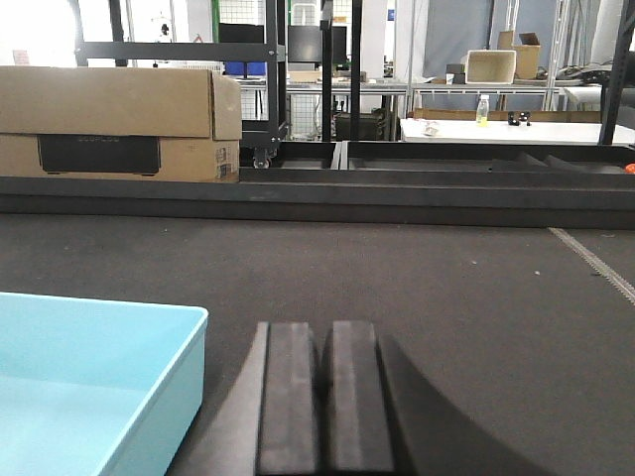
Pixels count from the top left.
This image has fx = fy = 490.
point (472, 160) camera distance:
1.751 meters
camera range to point (180, 355):
0.405 meters
point (234, 398) distance from lens:
0.089 meters
